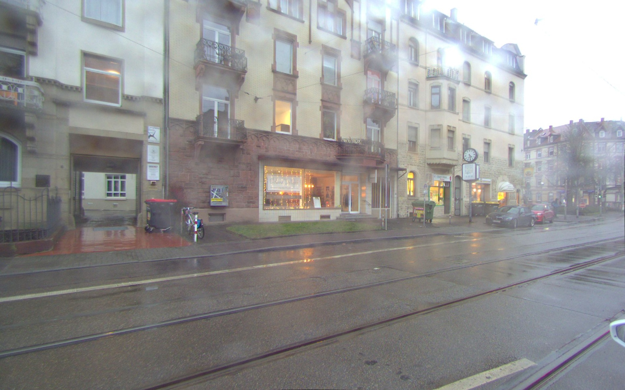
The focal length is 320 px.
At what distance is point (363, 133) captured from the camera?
22671 mm

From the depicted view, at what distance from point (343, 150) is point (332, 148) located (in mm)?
996

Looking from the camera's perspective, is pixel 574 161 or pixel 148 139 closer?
pixel 148 139

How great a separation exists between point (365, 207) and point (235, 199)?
962cm

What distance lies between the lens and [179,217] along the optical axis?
41.5 ft

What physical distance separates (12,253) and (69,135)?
7.74 metres

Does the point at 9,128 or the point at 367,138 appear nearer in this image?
the point at 9,128

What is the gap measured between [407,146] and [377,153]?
15.3 ft

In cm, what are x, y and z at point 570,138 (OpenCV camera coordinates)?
(3817, -841, 4784)

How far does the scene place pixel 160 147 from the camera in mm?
15183

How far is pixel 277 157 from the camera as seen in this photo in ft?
61.5

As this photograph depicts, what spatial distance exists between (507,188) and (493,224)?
46.7 ft

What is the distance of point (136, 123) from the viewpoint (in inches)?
572

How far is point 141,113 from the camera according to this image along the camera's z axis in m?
14.6

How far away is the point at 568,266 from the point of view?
744 centimetres

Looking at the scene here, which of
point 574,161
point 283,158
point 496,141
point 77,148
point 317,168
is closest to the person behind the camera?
point 77,148

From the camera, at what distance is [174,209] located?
13.2 meters

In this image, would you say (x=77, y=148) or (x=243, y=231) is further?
(x=77, y=148)

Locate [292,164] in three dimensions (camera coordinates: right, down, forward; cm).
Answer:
(-136, -189, 1939)

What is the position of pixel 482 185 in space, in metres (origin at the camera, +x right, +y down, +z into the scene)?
(17.29, -1.21, 33.06)

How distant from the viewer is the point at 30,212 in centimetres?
1237

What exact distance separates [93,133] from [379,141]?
17.0 meters

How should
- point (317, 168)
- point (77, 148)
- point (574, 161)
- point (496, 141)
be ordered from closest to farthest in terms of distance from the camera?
point (77, 148)
point (317, 168)
point (496, 141)
point (574, 161)
